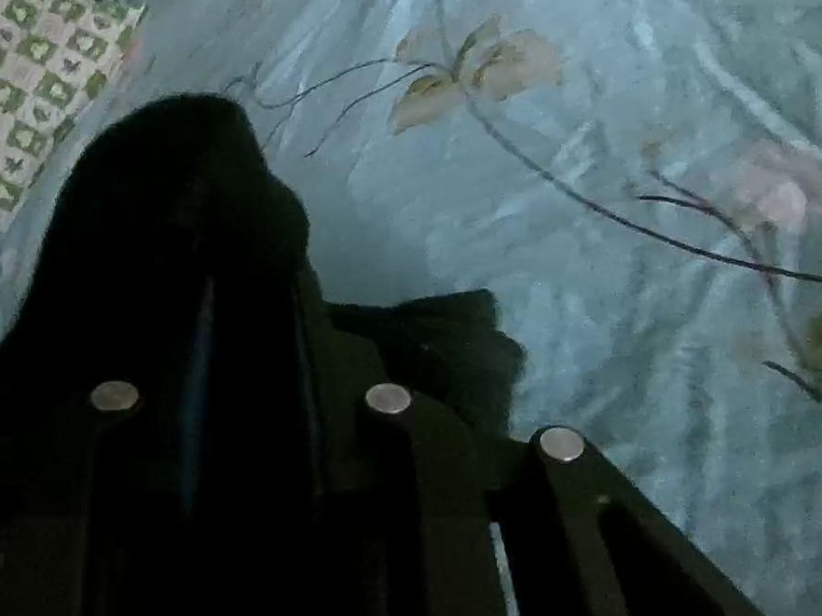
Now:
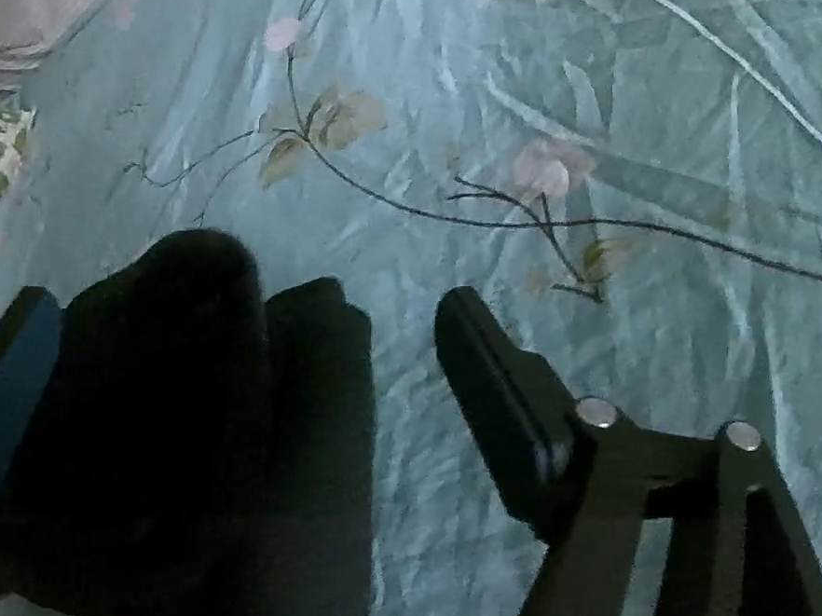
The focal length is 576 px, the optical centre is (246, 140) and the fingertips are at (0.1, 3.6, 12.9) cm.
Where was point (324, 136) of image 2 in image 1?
[479, 79]
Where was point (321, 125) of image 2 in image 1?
[475, 64]
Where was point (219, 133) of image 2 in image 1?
[347, 56]
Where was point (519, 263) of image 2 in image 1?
[727, 316]
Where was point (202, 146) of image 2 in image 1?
[325, 69]
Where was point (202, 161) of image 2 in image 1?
[323, 86]
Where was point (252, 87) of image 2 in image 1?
[391, 5]
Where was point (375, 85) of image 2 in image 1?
[549, 25]
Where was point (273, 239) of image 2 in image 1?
[403, 202]
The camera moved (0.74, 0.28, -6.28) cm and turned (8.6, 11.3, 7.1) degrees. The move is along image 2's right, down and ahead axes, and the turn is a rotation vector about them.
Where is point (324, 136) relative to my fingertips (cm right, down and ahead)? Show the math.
Same point in image 1: (479, 79)
Lens distortion: too large to triangulate
Depth by eye ≈ 29.5 cm
Right of the camera = (x − centre x) × depth / focal length = (324 − 246) × 29.5 / 576 = 4.0 cm
Down from the camera = (y − centre y) × depth / focal length = (136 − 140) × 29.5 / 576 = -0.2 cm
Offset = (right, down, depth) − fingertips = (4.0, -0.2, 29.5) − (0.1, 3.6, 12.9) = (3.9, -3.8, 16.6) cm
If I closed now, would that point be between the fingertips? no
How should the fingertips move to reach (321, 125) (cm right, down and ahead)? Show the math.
Same point in image 1: (475, 64)
Lens distortion: too large to triangulate
Depth by eye ≈ 30.4 cm
Right of the camera = (x − centre x) × depth / focal length = (321 − 246) × 30.4 / 576 = 4.0 cm
Down from the camera = (y − centre y) × depth / focal length = (125 − 140) × 30.4 / 576 = -0.8 cm
Offset = (right, down, depth) − fingertips = (4.0, -0.8, 30.4) − (0.1, 3.6, 12.9) = (3.9, -4.4, 17.5) cm
If I closed now, would that point be between the fingertips? no
